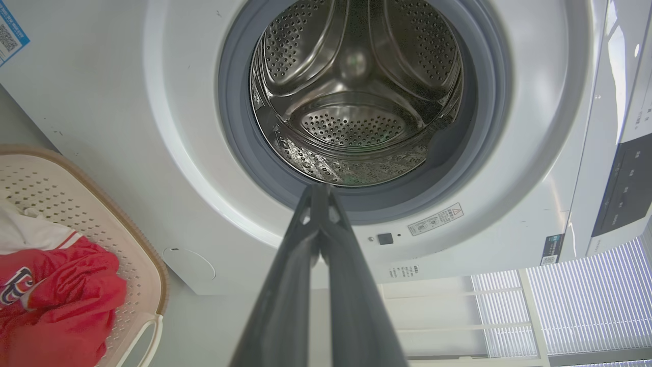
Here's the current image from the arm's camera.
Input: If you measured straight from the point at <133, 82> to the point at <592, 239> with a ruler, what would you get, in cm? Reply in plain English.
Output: The segment joining the point at <133, 82> and the point at <592, 239> has a length of 65.8 centimeters.
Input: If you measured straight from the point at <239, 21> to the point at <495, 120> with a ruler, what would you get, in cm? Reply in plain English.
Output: The segment joining the point at <239, 21> and the point at <495, 120> has a length of 30.6 centimeters.
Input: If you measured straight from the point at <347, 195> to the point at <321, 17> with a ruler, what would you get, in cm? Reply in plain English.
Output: The segment joining the point at <347, 195> and the point at <321, 17> has a length of 44.3 centimeters.
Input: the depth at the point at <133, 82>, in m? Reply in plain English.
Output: The distance from the camera to the point at <133, 82> is 0.298 meters.
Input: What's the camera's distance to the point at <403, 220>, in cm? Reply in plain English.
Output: The point at <403, 220> appears at a camera distance of 39.0 centimeters.
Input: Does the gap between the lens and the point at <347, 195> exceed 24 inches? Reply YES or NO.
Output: NO.
